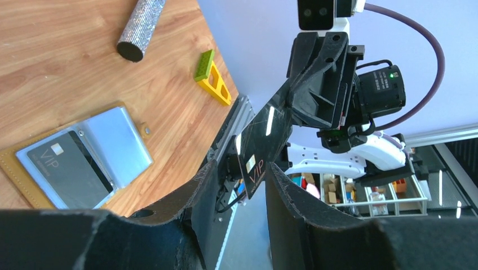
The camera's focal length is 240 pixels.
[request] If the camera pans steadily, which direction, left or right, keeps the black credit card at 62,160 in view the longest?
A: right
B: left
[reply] B: left
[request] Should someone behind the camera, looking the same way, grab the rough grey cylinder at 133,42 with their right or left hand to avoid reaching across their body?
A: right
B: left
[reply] B: left
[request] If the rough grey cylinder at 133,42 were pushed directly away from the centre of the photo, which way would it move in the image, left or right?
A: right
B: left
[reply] B: left
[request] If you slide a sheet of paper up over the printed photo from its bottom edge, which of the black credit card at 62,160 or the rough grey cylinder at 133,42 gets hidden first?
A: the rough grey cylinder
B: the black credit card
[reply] B: the black credit card
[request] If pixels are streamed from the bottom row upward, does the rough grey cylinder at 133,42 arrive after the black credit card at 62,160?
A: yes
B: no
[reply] A: yes
